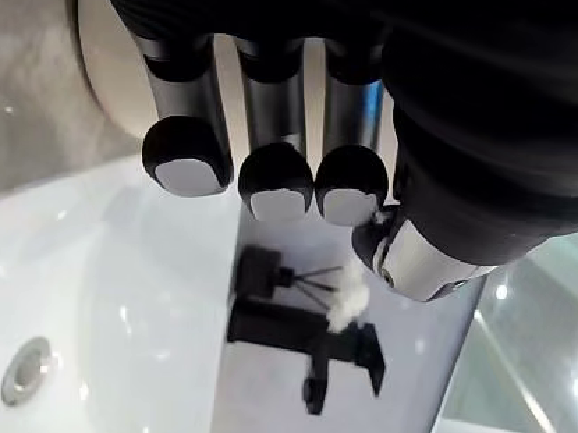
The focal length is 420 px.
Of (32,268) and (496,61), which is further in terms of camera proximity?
(32,268)

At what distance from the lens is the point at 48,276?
1.045ft

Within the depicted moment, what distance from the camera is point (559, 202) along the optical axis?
0.202 ft

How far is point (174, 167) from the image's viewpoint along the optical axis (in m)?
0.102

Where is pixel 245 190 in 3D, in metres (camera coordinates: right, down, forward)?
(-0.011, -0.007, 0.109)

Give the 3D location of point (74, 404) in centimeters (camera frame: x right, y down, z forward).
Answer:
(-19.8, 17.5, 39.0)

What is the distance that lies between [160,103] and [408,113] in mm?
64

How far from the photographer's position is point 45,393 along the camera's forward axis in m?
0.353

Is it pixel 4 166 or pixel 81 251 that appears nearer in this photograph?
pixel 4 166

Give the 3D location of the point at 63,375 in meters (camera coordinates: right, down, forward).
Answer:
(-0.198, 0.141, 0.373)

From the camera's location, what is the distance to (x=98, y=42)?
0.430 feet

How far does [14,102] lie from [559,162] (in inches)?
4.46

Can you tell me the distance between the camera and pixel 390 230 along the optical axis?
0.342 feet

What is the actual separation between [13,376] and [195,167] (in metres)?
0.303

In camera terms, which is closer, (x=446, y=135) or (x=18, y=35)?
(x=446, y=135)

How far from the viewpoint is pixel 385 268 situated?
0.368ft

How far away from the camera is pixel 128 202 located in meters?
0.362

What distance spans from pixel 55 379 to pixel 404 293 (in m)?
0.361

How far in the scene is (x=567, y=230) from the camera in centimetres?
6.5

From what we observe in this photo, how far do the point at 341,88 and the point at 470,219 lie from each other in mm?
50

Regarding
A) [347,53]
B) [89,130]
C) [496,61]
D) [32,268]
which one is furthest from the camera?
[32,268]

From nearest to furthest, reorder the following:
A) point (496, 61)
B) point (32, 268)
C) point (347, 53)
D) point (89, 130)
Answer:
1. point (496, 61)
2. point (347, 53)
3. point (89, 130)
4. point (32, 268)

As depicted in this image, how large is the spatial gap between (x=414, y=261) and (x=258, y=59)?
0.059 metres
